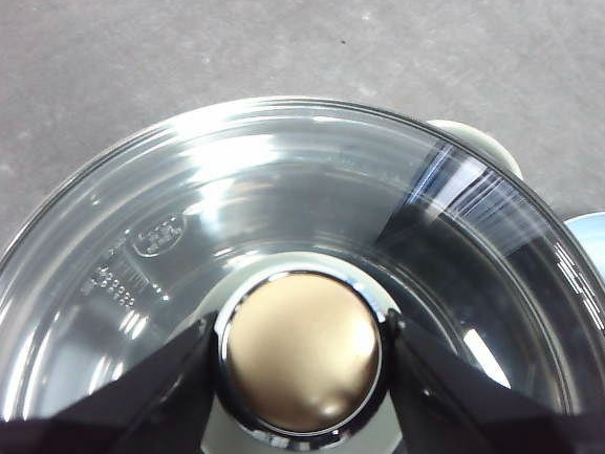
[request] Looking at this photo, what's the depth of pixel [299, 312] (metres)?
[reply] About 0.110 metres.
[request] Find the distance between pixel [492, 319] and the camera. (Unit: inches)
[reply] Maybe 6.8 inches.
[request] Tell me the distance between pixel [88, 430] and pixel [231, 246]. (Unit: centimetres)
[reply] It's about 12.8 centimetres.
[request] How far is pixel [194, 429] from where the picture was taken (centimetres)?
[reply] About 10.3 centimetres from the camera.
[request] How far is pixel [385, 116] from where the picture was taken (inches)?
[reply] Approximately 7.0 inches.
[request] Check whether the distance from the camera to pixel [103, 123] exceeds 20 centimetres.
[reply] yes
